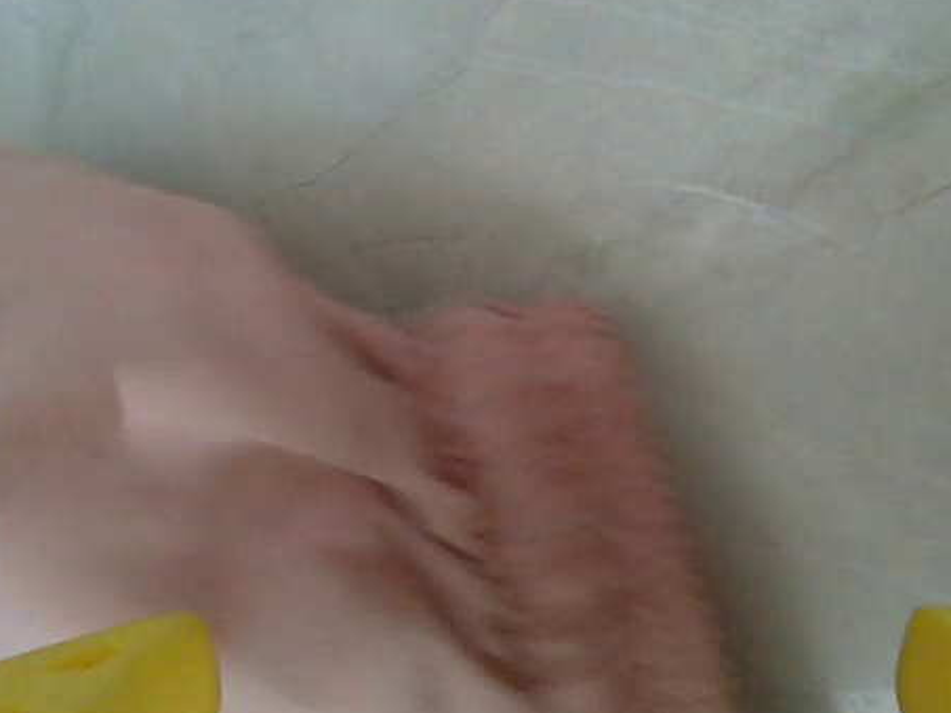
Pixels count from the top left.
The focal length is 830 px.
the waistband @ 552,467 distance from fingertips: 4 centimetres
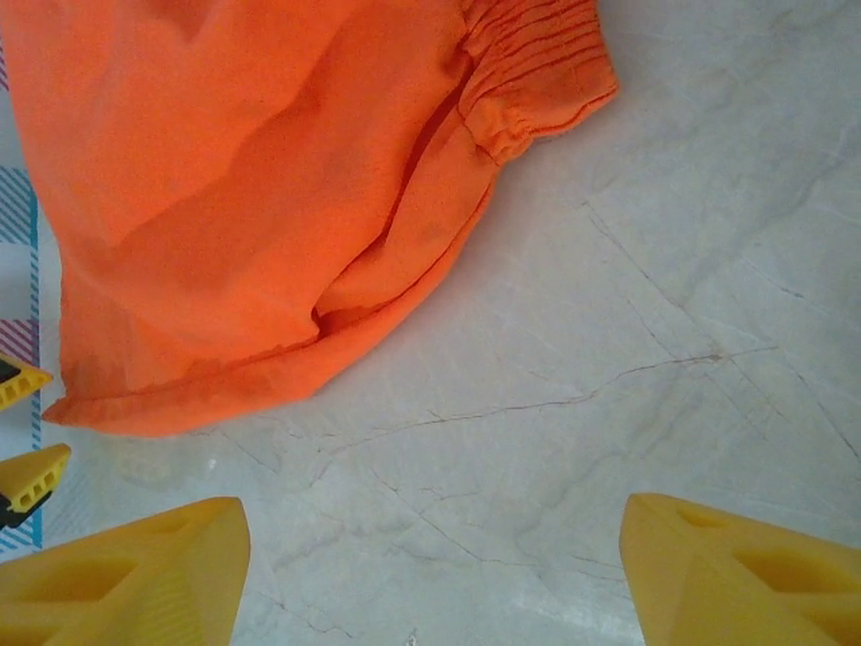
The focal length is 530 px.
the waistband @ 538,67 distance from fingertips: 11 centimetres
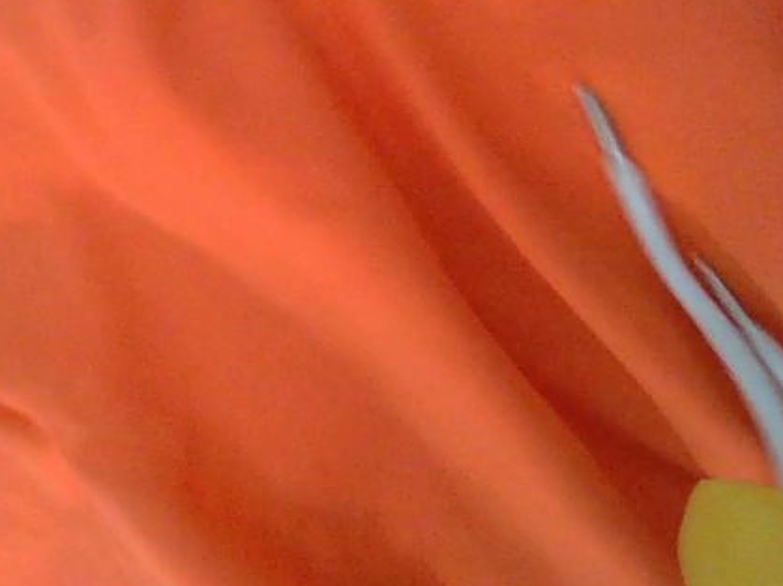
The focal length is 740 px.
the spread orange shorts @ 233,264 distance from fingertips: 13 centimetres
